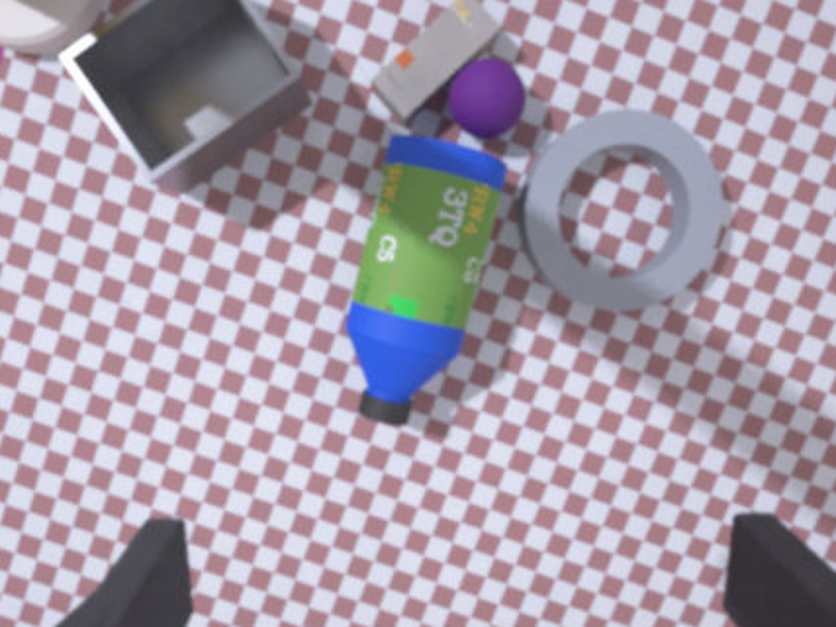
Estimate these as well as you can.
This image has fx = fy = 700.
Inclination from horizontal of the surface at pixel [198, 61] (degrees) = 0°
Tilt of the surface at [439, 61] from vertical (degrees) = 90°
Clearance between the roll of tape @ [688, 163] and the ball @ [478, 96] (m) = 0.02 meters
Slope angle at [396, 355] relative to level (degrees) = 34°
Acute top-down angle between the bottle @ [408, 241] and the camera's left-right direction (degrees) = 76°
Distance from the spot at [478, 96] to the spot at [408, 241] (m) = 0.09 meters
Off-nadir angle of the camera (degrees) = 5°
